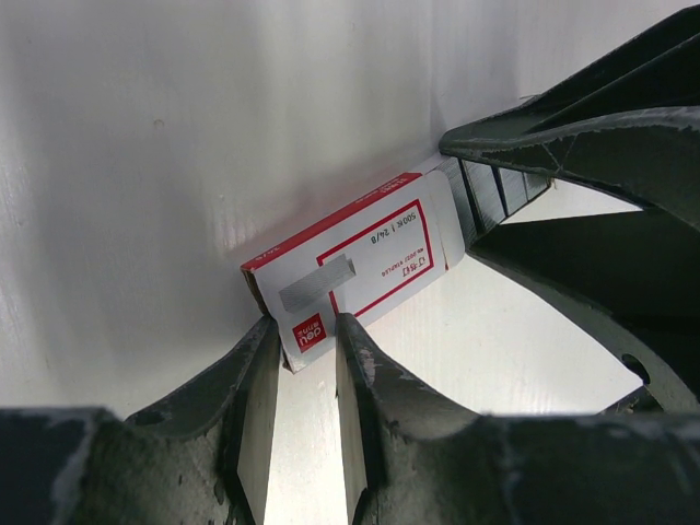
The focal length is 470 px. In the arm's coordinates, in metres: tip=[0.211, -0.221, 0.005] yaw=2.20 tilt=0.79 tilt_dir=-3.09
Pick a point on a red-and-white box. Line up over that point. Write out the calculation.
Red-and-white box: pixel (369, 256)
Going straight down, the gripper lands at: (304, 323)
Error right in the picture ≈ 0.020 m
Error up in the picture ≈ 0.021 m
Picture right, in the arm's axes = (cos(yaw), sin(yaw)) = (cos(2.20), sin(2.20)) = (-0.589, 0.808)
Picture up, in the arm's axes = (-sin(yaw), cos(yaw)) = (-0.808, -0.589)
Move = error right * picture right + error up * picture up = 0.020 * (-0.589, 0.808) + 0.021 * (-0.808, -0.589) = (-0.029, 0.004) m
Goal = tip + move = (0.211, -0.221) + (-0.029, 0.004) = (0.182, -0.217) m
Length of the move = sqrt((-0.029)^2 + 0.004^2) = 0.029 m
Lined up already (within 0.02 m)? 0.029 >= 0.02, so no
